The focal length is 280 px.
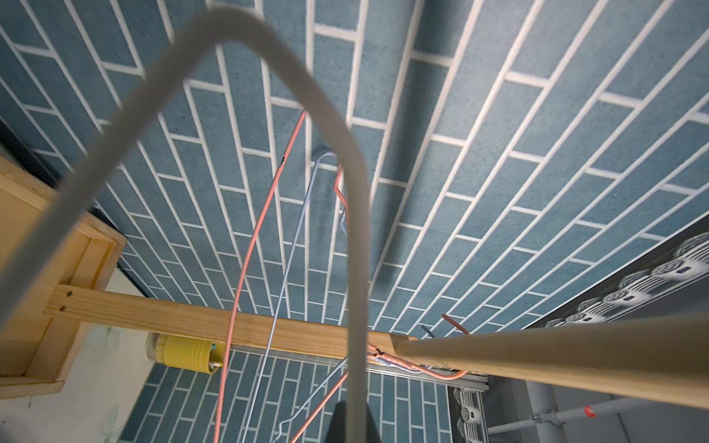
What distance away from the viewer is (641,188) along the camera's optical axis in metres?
0.307

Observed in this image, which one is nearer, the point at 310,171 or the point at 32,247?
the point at 32,247

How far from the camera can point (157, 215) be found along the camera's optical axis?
429 mm

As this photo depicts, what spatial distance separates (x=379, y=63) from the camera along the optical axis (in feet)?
0.790

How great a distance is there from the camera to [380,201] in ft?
1.170

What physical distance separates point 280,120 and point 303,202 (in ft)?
0.365

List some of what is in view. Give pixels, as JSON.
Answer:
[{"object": "wire", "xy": [356, 280]}]

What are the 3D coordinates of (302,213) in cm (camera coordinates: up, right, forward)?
(0.8, -6.6, 35.5)

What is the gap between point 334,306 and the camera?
582 mm

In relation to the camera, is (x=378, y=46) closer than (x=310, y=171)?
Yes

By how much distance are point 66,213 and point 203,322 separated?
39.8 centimetres

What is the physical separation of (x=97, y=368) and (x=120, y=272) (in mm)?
178

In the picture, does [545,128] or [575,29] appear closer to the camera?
[575,29]

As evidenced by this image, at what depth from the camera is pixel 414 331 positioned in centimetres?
62.8

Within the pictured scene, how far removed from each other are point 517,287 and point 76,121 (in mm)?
632

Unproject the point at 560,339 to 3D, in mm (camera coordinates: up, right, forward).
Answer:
(-58, 107, 142)

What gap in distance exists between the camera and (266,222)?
1.358ft

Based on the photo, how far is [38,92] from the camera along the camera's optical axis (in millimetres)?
294
